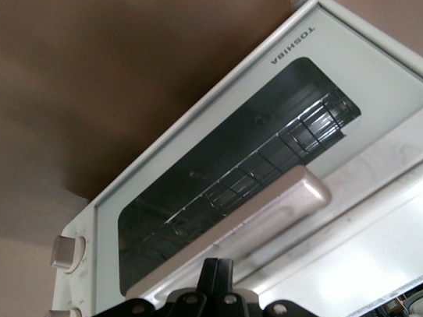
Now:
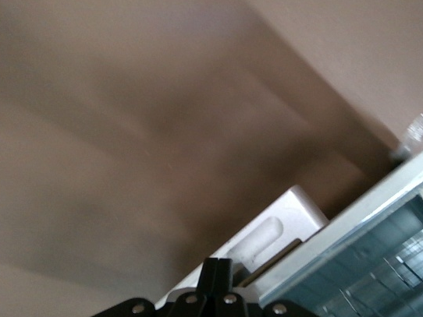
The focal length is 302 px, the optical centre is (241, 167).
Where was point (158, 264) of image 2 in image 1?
[38, 125]
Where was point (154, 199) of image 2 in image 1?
[8, 33]
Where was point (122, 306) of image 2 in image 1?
on the gripper
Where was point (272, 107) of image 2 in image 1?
out of view
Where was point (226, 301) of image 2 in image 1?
on the gripper
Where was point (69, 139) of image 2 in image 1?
out of view
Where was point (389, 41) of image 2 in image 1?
out of view
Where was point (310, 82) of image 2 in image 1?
out of view
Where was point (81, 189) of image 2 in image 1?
out of view
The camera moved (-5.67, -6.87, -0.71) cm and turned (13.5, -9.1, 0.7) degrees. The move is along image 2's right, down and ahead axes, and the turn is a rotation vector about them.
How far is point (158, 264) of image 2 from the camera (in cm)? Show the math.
In image 1: (38, 125)
Lens distortion: small
Corrected for the turn = (38, 125) rotated by (-13.5, 9.1, -0.7) degrees = (102, 199)
Shift in y = 199 - 264 = -65 px
Pixels from centre = 199 - 167 = 32 px
Depth = (focal length * move down - pixels from centre * move ahead) / shift = (302 * (-6.87) - 32 * (-0.71)) / (-65) = (-2074.74 - (-22.72)) / (-65) = -2052.02 / (-65) = 31.6 cm
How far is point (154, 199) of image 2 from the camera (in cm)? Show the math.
In image 1: (8, 33)
Lens distortion: small
Corrected for the turn = (8, 33) rotated by (-13.5, 9.1, -0.7) degrees = (88, 122)
Shift in y = 122 - 199 = -77 px
Pixels from centre = 122 - 167 = -45 px
Depth = (focal length * move down - pixels from centre * move ahead) / shift = (302 * (-6.87) - (-45) * (-0.71)) / (-77) = (-2074.74 - 31.95) / (-77) = -2106.69 / (-77) = 27.4 cm
